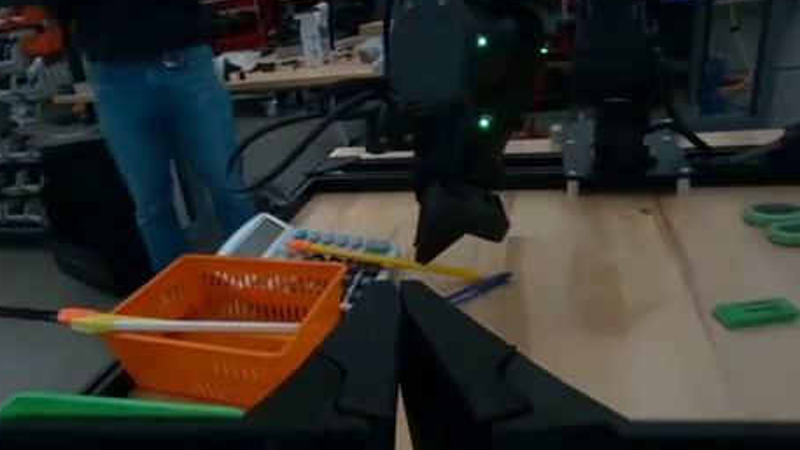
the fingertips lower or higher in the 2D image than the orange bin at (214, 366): Higher.
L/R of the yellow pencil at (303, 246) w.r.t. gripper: Left.
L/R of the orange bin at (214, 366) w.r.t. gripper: Left.
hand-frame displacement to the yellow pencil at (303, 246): Left by 6.0 centimeters; down by 15.5 centimeters; forward by 39.3 centimeters.
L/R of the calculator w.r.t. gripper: Left.
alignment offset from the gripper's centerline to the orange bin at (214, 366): Left by 9.9 centimeters; down by 15.6 centimeters.
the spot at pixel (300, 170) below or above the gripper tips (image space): Above.
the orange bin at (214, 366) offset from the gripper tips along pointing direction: 20.4 centimeters.
